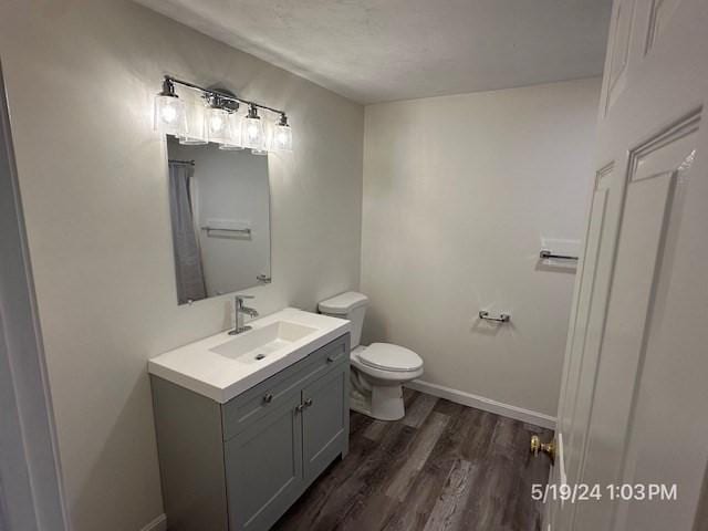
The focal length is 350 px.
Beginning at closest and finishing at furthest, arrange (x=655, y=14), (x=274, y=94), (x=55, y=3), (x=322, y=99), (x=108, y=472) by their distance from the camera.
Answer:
(x=655, y=14), (x=55, y=3), (x=108, y=472), (x=274, y=94), (x=322, y=99)

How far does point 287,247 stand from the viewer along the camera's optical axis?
2.24m

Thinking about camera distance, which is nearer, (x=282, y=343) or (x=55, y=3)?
(x=55, y=3)

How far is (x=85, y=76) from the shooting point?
125 cm

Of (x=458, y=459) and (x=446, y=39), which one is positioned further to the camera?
(x=458, y=459)

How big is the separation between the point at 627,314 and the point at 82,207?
1595 millimetres

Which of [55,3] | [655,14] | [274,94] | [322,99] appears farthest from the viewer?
[322,99]

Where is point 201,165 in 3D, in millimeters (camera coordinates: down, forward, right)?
(-473, 1675, -719)

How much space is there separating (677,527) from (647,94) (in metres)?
0.45

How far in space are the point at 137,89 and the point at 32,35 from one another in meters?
0.32

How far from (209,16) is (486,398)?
2.88 metres

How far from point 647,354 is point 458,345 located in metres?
2.49

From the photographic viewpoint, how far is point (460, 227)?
2.60 metres

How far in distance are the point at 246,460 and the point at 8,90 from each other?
1.54 metres

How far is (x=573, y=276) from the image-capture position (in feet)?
7.48

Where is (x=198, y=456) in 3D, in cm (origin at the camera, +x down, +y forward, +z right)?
(79, 146, -64)

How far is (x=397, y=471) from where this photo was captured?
6.82ft

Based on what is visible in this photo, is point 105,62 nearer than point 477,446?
Yes

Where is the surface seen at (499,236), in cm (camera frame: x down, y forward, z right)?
(-21, 248, 102)

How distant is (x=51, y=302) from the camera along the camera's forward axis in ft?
4.04

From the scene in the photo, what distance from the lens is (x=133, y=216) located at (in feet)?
4.71

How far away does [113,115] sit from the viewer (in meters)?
1.34

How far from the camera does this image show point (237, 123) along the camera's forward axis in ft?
5.86
